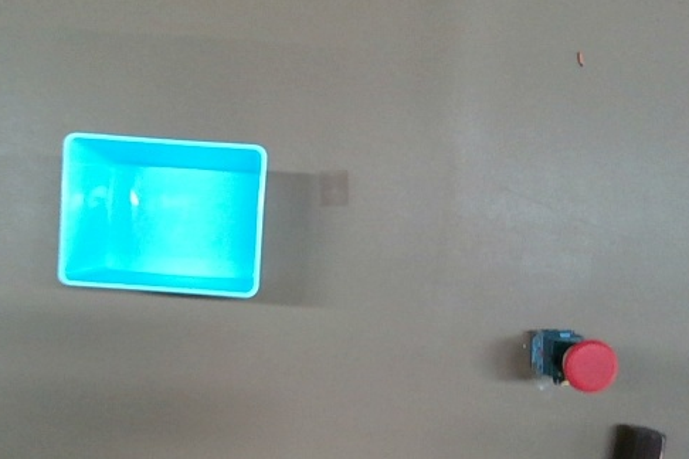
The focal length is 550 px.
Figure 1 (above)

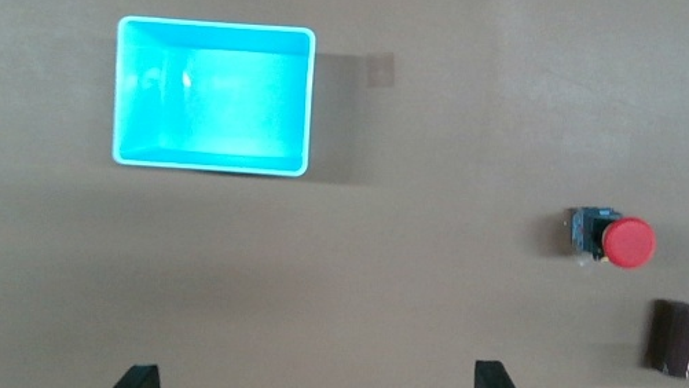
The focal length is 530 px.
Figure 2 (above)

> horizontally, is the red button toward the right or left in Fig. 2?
Right
